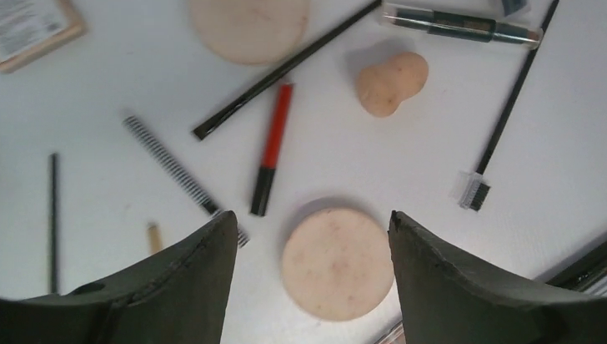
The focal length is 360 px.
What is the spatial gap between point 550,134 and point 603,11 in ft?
0.339

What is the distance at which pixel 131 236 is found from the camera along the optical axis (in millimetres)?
285

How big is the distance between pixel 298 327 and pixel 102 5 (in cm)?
29.1

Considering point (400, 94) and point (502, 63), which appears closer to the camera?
point (400, 94)

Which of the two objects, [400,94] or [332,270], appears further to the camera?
[332,270]

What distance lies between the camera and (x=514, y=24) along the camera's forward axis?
273 millimetres

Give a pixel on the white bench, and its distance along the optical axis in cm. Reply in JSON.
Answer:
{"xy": [561, 175], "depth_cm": 28.2}

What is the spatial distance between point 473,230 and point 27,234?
35.4 centimetres

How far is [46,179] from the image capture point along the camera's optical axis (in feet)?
0.924

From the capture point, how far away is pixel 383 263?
27.5 cm

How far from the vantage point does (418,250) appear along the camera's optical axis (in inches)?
4.06

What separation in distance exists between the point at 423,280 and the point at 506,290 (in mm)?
33

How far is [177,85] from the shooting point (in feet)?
0.907

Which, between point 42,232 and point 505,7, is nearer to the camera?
point 505,7

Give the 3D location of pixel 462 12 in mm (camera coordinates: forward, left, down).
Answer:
(272, -123, -123)

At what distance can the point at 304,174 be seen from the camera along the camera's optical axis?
0.924 ft

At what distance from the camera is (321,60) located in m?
0.275

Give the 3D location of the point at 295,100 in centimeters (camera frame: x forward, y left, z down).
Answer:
(27.7, 0.6, -5.5)
